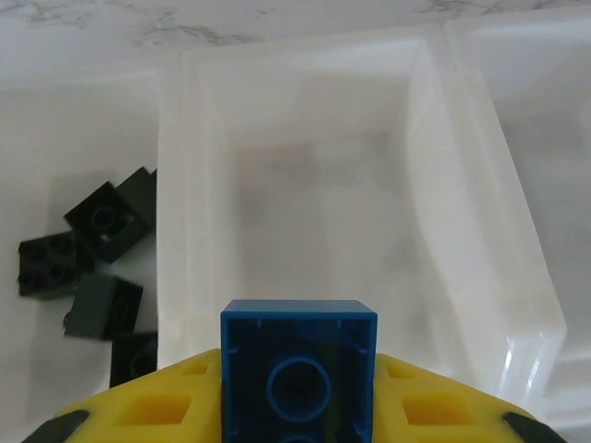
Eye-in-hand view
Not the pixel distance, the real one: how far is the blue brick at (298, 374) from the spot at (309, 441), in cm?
1.3 cm
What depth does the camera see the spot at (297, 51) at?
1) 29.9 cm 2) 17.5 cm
2
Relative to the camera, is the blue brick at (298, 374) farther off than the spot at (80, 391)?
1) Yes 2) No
2
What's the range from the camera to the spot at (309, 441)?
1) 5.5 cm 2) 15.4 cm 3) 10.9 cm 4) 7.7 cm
4
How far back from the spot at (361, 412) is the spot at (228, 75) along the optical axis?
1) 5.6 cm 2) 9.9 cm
2
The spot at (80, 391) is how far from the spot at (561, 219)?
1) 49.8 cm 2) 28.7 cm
2
